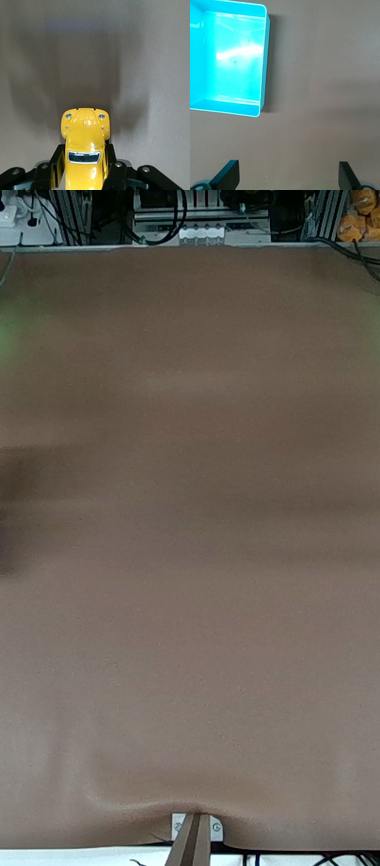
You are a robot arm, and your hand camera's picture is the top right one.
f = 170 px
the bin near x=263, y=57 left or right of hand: Left.
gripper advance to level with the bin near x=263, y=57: 36.3 cm.
